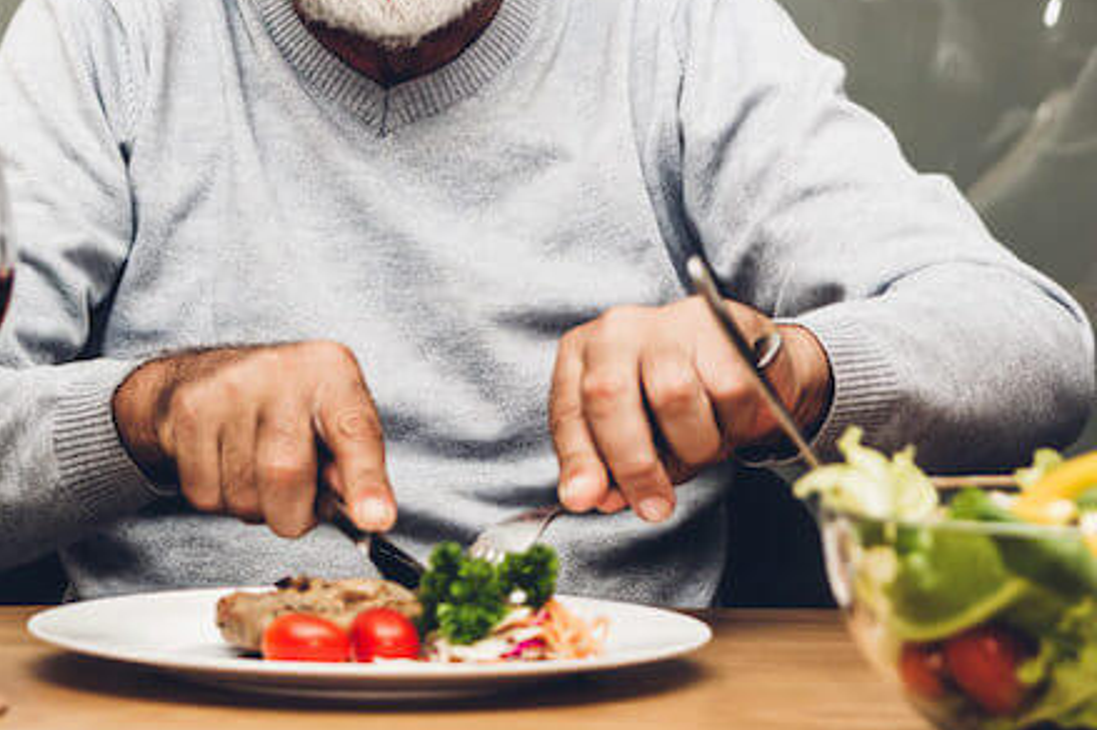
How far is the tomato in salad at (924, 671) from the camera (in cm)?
69.1
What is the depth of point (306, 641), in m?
0.90
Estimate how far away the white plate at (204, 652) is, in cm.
92.0
